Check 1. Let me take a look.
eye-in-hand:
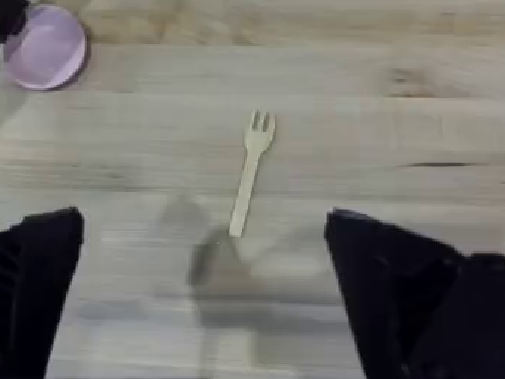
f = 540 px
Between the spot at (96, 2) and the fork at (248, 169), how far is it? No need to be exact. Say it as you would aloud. Twenty-one centimetres
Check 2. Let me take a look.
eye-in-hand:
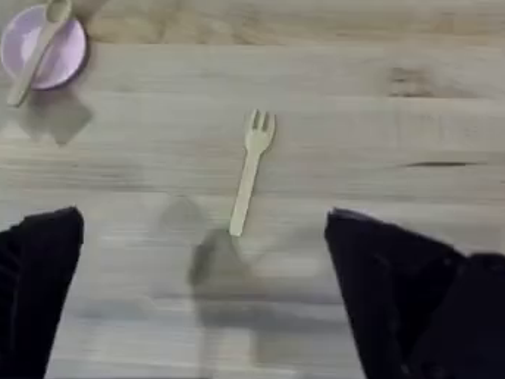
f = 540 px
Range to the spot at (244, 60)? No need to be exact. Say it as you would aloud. Forty-eight centimetres
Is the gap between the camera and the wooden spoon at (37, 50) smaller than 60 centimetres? Yes
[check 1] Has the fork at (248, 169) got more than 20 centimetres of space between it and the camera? Yes
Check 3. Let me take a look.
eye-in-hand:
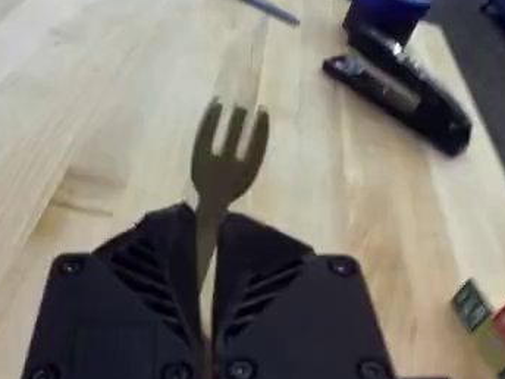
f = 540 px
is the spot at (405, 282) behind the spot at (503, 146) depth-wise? No
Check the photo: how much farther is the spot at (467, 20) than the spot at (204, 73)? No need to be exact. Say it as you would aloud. Three hundred twenty-eight centimetres
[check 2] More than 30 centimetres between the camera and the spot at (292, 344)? Yes
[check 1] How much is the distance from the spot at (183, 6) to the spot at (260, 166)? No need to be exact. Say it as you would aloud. Sixteen centimetres
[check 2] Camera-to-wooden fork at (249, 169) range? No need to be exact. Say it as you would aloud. Forty-six centimetres
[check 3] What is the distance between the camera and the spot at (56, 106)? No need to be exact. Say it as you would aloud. Forty-five centimetres
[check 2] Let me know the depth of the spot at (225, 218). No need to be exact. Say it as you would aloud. Forty-six centimetres
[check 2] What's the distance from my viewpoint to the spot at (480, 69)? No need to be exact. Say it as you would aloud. Forty-eight centimetres
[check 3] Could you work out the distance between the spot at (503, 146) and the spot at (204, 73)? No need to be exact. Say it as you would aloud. Two hundred thirty-four centimetres
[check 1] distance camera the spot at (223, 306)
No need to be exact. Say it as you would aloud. Forty-five centimetres
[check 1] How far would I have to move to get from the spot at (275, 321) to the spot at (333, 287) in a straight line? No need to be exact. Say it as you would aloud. Six centimetres
